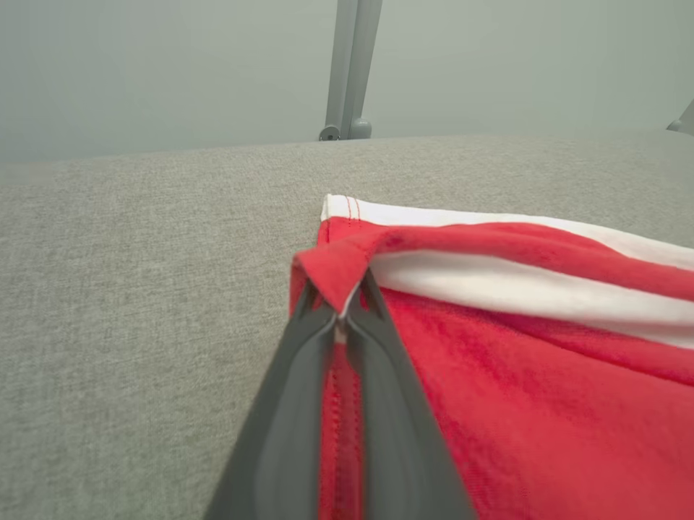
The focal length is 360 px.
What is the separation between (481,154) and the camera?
11.43 inches

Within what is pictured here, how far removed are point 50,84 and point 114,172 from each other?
0.326 metres

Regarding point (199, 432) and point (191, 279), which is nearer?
point (199, 432)

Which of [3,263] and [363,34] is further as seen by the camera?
[363,34]

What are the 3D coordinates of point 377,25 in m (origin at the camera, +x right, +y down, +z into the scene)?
(0.044, -0.343, 0.503)

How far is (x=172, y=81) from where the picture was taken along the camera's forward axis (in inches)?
17.36

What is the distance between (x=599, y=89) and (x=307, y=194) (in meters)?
0.859

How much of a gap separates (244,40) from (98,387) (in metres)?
0.473

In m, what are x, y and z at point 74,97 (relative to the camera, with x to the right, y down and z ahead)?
(-0.341, -0.204, 0.409)

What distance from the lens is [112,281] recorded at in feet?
0.450

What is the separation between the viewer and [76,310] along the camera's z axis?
0.125 m

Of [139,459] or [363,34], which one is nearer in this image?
[139,459]

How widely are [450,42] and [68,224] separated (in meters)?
0.605

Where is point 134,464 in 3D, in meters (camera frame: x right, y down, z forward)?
(-0.059, 0.057, 0.095)

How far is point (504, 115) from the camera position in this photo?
0.712m

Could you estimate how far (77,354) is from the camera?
0.114m

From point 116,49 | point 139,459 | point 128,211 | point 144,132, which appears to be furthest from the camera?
point 144,132

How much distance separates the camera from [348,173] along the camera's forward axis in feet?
0.757

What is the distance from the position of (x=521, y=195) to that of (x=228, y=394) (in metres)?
0.218

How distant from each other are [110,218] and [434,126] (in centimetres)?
62.0

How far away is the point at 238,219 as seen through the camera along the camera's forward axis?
0.178 metres

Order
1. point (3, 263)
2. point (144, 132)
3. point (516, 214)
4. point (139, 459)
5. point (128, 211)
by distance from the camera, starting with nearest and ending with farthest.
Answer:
point (139, 459), point (3, 263), point (128, 211), point (516, 214), point (144, 132)

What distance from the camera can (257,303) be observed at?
14.0cm
